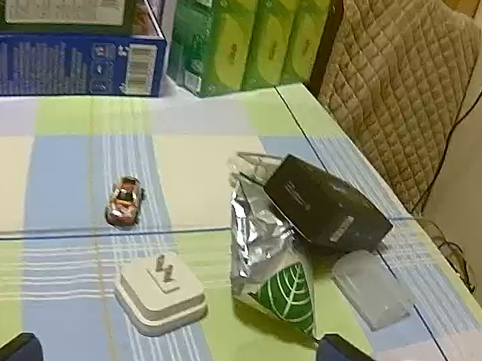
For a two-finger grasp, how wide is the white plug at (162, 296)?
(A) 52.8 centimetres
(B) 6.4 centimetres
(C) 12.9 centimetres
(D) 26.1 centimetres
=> (B) 6.4 centimetres
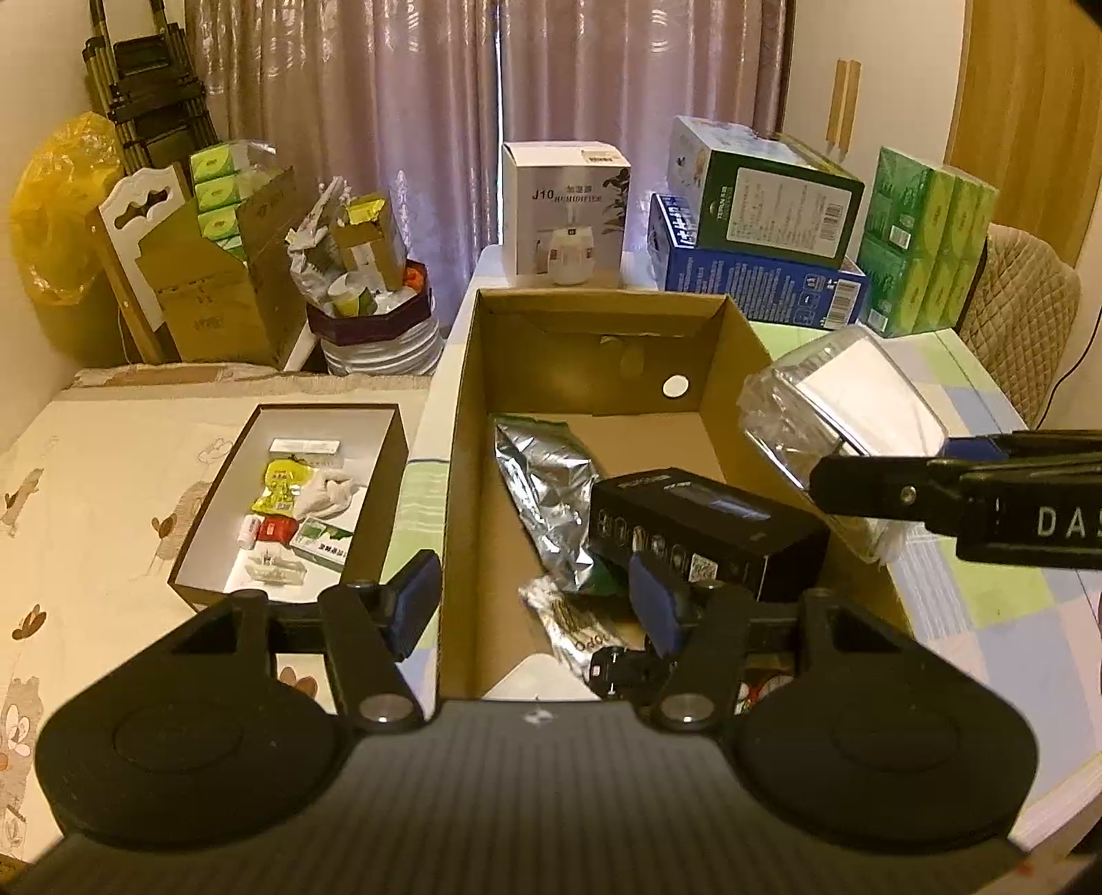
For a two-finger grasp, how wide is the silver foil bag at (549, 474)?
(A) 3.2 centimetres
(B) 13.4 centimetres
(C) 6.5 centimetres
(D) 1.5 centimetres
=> (C) 6.5 centimetres
